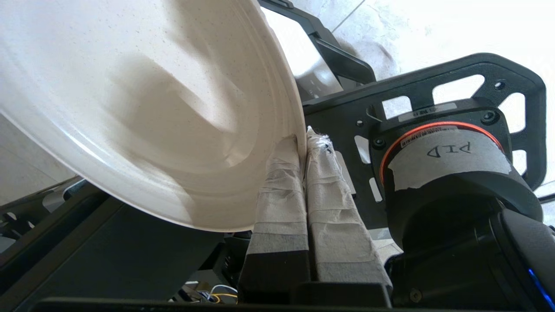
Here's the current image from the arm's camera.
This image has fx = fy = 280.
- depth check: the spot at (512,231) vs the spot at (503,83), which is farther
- The spot at (503,83)
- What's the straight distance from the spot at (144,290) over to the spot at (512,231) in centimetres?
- 32.2 centimeters
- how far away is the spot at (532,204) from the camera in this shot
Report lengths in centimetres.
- 17.4 centimeters
